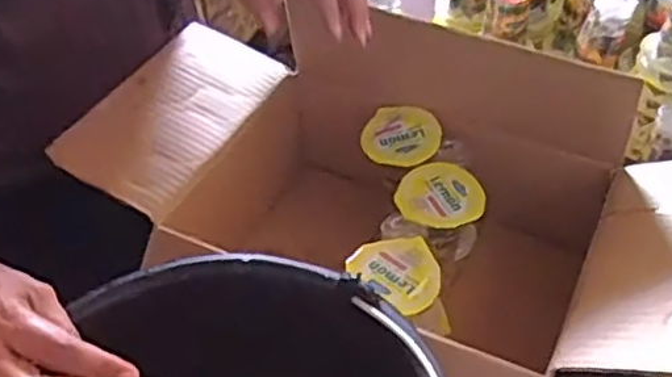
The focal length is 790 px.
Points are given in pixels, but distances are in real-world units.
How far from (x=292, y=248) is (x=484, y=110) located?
234 millimetres

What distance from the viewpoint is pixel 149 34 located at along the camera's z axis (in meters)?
0.761

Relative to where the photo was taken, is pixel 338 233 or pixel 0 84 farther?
pixel 338 233

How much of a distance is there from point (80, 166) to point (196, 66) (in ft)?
0.541

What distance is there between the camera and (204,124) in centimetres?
73.7

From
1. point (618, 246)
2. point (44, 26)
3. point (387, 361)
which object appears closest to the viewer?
point (387, 361)

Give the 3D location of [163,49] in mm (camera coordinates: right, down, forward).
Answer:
(-167, -136, 787)

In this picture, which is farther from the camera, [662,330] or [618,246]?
[618,246]

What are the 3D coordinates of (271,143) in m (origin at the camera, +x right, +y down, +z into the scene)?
(-0.063, -0.044, 0.790)

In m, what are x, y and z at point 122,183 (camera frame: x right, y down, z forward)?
(-0.178, -0.004, 0.678)

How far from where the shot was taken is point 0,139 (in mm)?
654

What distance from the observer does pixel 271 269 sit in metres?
0.509

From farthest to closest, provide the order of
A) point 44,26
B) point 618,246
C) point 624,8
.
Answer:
point 624,8, point 44,26, point 618,246

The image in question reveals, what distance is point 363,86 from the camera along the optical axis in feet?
2.564

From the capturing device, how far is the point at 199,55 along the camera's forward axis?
31.37 inches

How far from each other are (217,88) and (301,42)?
93mm

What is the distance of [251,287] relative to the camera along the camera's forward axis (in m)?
0.511

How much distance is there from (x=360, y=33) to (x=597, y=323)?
0.939ft

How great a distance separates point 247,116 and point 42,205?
0.198 metres

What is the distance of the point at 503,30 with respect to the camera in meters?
0.863

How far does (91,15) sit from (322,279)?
1.178 ft

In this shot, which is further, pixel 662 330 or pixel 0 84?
pixel 0 84

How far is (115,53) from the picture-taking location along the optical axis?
0.729 metres
